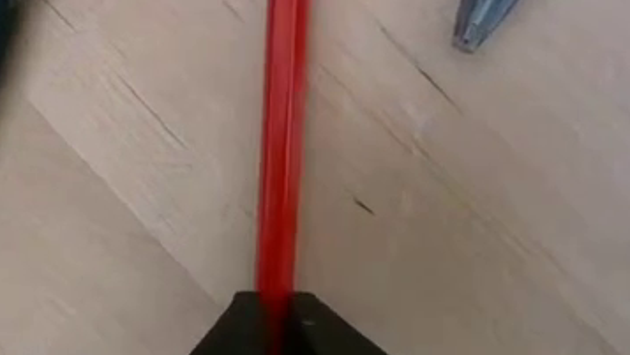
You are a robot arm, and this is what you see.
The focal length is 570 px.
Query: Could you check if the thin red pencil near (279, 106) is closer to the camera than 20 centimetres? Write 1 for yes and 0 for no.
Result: 1
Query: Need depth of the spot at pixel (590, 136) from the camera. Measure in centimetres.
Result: About 9.0 centimetres from the camera.
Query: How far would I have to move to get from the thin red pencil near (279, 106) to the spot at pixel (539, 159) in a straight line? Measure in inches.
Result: Roughly 1.6 inches in a straight line.
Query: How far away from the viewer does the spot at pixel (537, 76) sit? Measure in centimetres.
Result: It's about 9.1 centimetres away.
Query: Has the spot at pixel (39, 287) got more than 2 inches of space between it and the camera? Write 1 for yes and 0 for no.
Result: 1
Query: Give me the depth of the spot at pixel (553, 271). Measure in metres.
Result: The depth is 0.092 metres.
